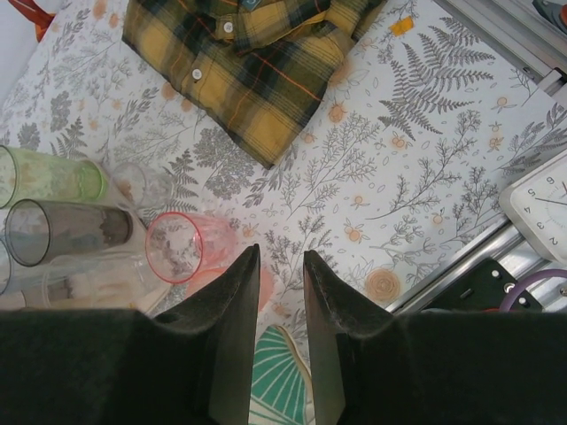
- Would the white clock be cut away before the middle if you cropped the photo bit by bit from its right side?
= yes
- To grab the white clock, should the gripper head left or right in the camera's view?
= right
